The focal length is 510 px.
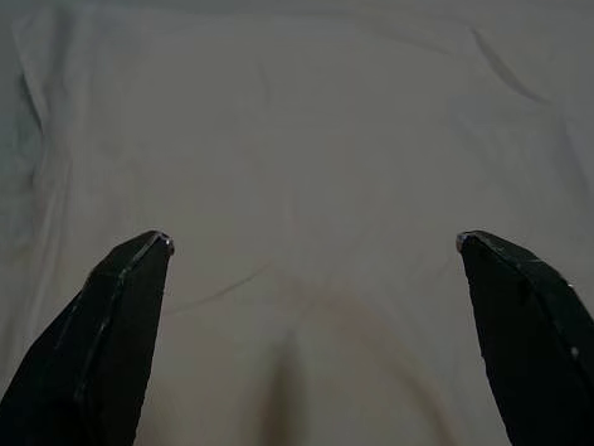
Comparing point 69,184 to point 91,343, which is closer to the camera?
point 91,343

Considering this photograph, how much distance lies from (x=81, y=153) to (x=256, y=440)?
0.23m

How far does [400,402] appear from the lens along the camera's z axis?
0.864 feet

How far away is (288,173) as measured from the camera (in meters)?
0.34

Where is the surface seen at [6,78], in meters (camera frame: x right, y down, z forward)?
(-0.258, -0.128, 0.438)

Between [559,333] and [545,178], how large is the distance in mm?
352

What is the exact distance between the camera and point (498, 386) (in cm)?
9.6

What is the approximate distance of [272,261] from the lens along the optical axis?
306 mm

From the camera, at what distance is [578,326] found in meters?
0.07

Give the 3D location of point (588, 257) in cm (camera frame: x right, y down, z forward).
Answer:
(19.7, 2.3, 35.5)

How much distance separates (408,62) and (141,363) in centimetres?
39.2

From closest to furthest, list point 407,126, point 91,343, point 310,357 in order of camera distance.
point 91,343
point 310,357
point 407,126

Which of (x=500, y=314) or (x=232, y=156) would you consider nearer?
(x=500, y=314)

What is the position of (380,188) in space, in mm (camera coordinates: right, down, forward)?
(56, -24, 345)

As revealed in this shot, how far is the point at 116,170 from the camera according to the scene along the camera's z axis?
0.35 m

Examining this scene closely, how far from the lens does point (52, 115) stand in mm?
401

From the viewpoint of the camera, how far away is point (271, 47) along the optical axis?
1.340 feet

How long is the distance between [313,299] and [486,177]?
6.64 inches

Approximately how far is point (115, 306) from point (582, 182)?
1.322ft

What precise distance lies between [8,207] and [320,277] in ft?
0.74

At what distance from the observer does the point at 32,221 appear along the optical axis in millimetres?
339

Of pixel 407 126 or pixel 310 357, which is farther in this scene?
pixel 407 126

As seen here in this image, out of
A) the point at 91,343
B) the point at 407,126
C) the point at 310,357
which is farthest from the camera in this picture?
the point at 407,126
